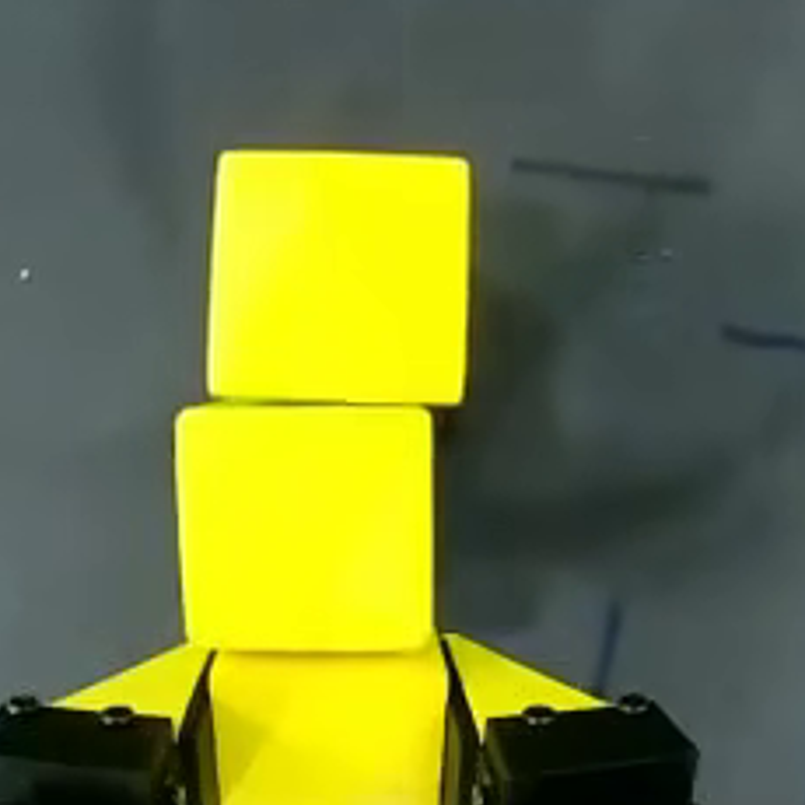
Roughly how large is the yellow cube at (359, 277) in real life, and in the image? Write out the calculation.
Actual span ~ 3.1 cm
Endpoints: (211, 273), (466, 281)
Span in the image = sqrt((466 - 211)**2 + (281 - 273)**2) = 255 px
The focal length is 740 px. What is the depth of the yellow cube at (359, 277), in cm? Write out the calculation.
Distance from the camera = focal length * actual span / span in the image = 740 * 3.1 / 255 = 9.0 cm
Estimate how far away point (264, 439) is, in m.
0.086
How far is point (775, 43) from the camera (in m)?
0.167
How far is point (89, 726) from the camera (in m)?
0.070
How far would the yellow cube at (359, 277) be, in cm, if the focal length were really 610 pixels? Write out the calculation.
Distance from the camera = focal length * actual span / span in the image = 610 * 3.1 / 255 = 7.4 cm
